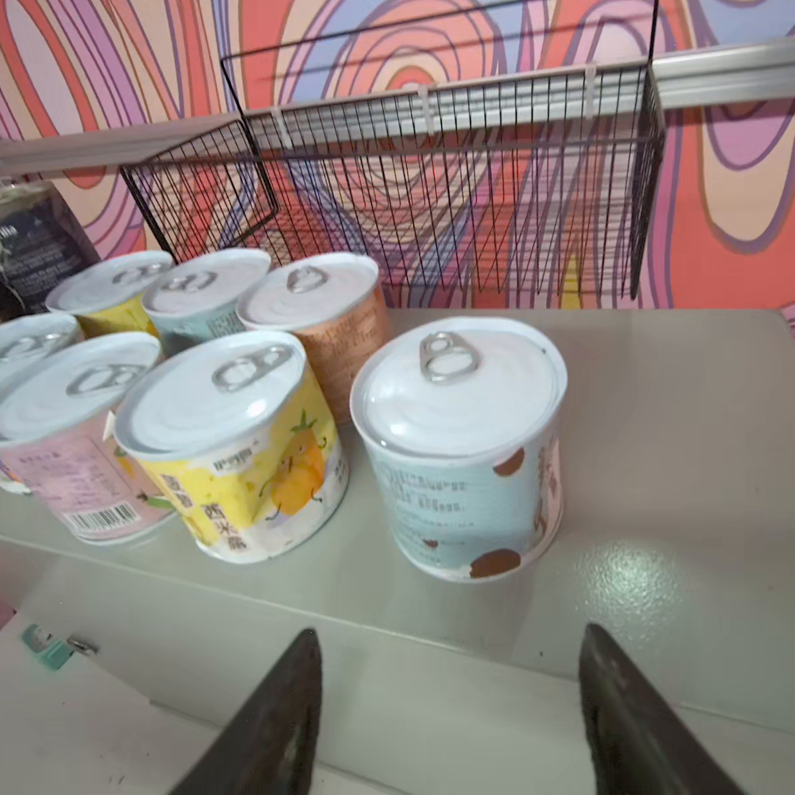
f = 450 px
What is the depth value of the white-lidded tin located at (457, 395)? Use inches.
5.9
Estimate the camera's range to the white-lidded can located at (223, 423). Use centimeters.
16.4
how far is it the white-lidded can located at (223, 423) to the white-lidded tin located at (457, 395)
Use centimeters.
8.7
